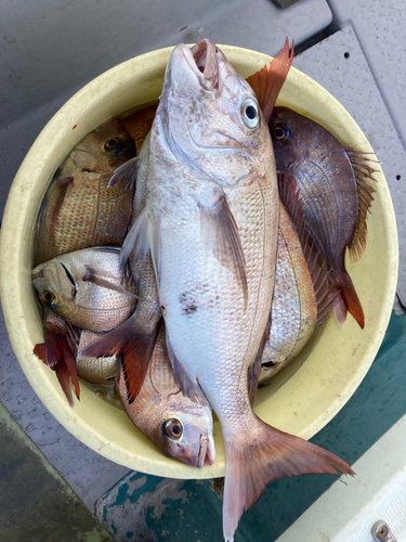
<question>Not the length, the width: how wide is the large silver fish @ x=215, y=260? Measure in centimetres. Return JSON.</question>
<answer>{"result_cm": 15.7}</answer>
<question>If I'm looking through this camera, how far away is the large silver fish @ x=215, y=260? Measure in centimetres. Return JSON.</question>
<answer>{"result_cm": 60.8}</answer>
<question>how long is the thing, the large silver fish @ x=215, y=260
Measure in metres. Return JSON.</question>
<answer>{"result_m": 0.530}</answer>
